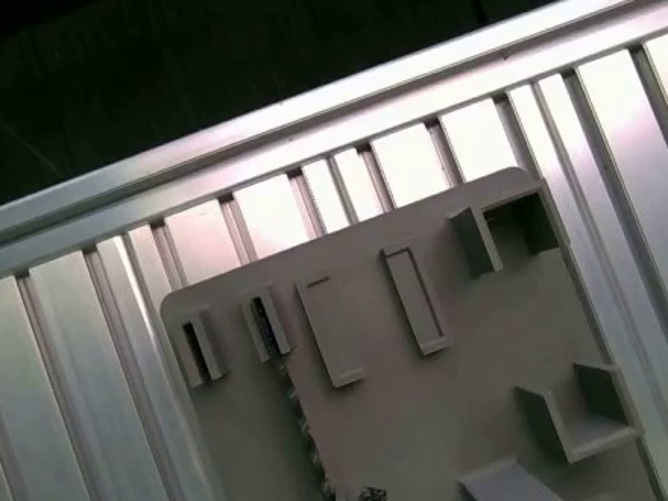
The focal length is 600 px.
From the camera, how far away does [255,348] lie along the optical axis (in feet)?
1.02

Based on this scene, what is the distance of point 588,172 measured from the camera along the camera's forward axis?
13.07 inches

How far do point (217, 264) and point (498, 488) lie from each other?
0.18 meters

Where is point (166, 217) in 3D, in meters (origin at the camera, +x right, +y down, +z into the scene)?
(-0.091, -0.018, 0.323)

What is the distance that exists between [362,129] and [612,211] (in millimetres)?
142

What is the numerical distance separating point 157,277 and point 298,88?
90.9 cm

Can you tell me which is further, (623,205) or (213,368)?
(623,205)

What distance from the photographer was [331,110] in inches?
13.00

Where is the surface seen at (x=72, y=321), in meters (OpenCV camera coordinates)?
(-0.142, 0.038, 0.317)

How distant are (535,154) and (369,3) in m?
0.96

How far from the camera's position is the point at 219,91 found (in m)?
1.16

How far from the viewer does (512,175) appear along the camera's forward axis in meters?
0.33

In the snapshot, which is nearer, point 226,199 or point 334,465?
point 334,465

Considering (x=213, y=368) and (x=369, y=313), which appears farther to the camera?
(x=369, y=313)

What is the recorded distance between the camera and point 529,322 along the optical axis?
0.32 meters

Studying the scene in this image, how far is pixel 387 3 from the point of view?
1.19 meters

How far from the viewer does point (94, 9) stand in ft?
3.84

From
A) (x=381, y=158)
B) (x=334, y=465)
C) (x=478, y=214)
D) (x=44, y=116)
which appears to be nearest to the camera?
(x=478, y=214)

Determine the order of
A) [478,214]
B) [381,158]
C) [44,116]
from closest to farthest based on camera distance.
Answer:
[478,214] → [381,158] → [44,116]

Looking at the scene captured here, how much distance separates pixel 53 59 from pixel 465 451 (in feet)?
3.78

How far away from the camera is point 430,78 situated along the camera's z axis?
1.096ft

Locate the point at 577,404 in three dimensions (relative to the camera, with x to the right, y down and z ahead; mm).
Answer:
(126, 80, 313)

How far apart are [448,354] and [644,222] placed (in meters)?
0.13
